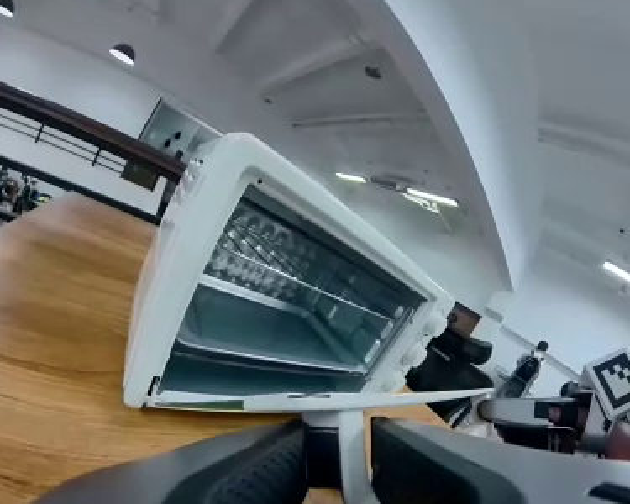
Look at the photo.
please estimate depth for point (x=224, y=130)
Report lengths in cm. Digits only.
531.7
please estimate depth for point (x=333, y=301)
Report lengths in cm. Digits only.
51.4
please estimate depth for point (x=338, y=242)
Report lengths in cm. Digits only.
25.9
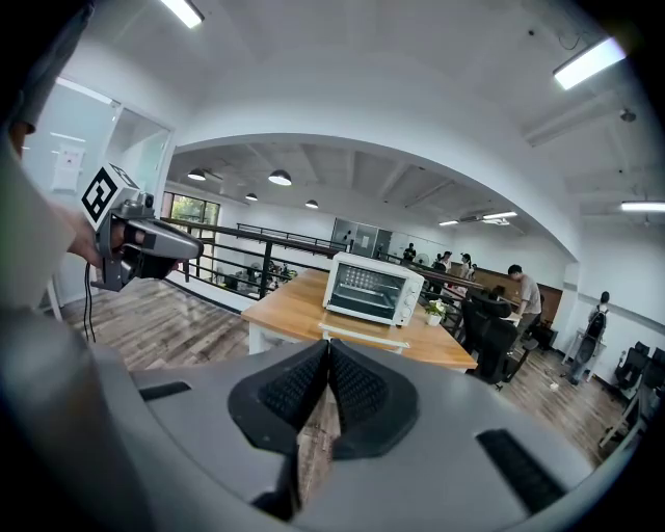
please estimate depth for point (x=429, y=143)
Report lengths in cm. Digits only.
131.1
please estimate depth for the oven at (x=374, y=291)
Report lengths in cm. Digits only.
93.2
please estimate depth for point (x=413, y=293)
Report lengths in cm. Digits only.
66.4
